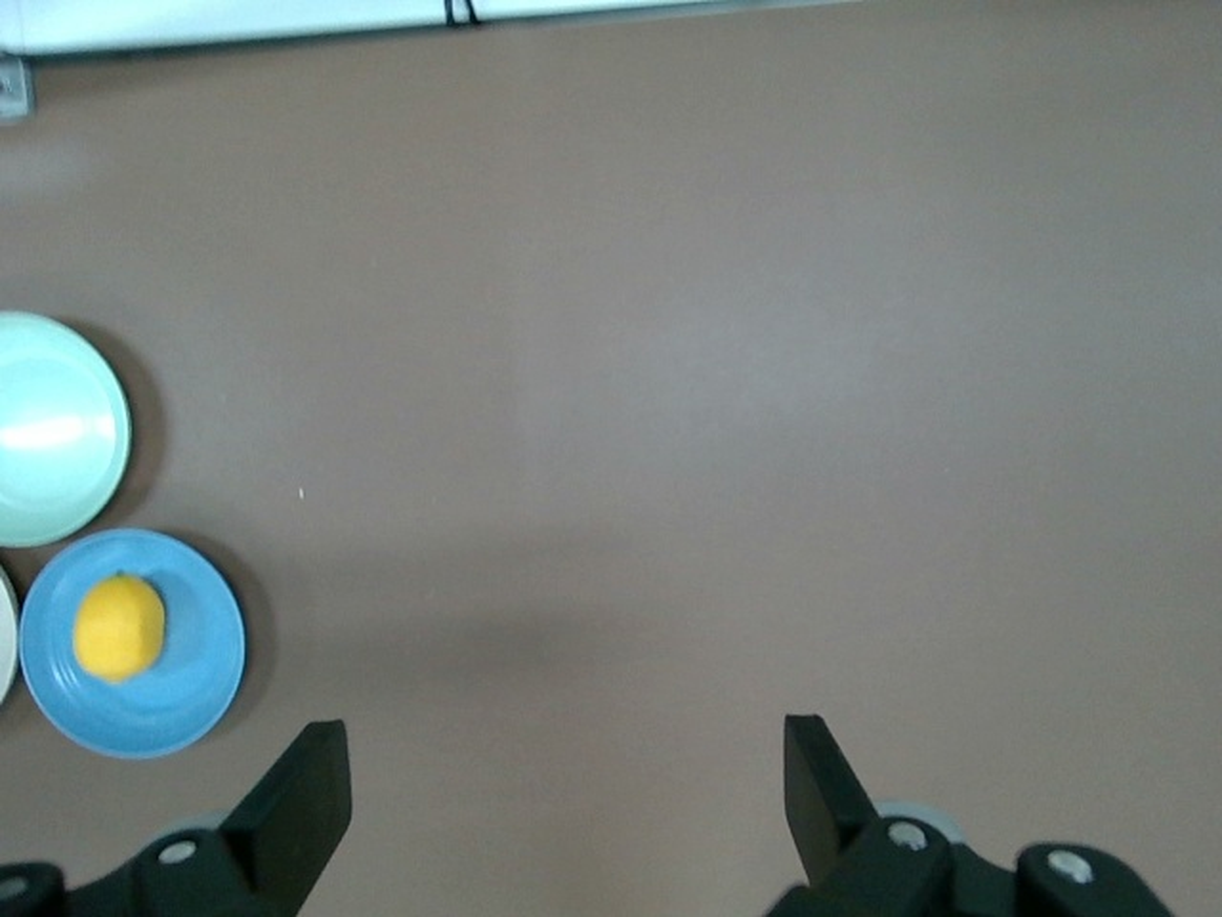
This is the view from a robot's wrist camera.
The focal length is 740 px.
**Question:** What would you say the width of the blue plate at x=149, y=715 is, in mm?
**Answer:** roughly 192 mm

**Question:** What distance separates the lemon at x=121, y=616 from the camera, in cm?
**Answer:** roughly 60.0 cm

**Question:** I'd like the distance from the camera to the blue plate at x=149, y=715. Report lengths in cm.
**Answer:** roughly 65.2 cm

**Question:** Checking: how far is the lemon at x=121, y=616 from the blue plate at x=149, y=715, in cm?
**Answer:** roughly 11.3 cm

